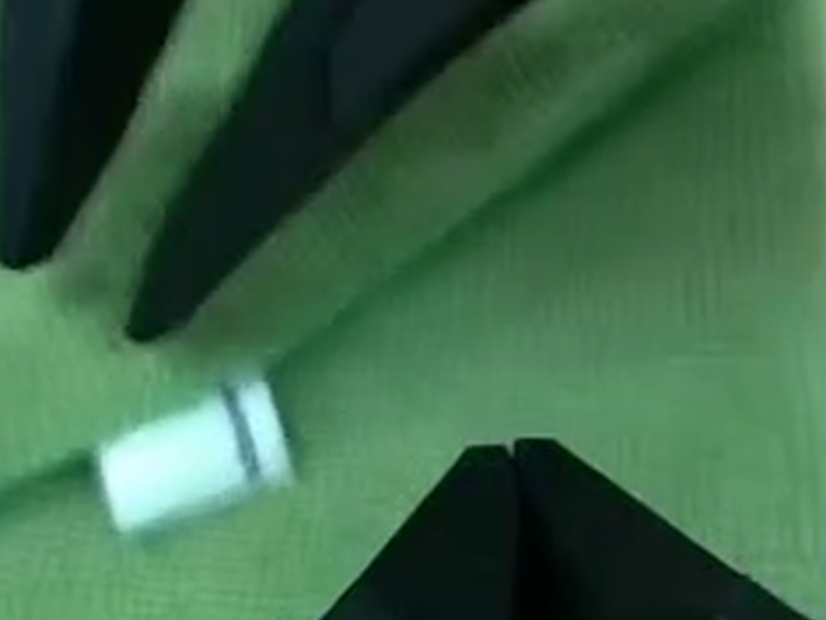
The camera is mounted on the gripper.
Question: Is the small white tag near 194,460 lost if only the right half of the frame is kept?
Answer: yes

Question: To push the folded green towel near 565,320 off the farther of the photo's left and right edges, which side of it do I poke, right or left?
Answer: right

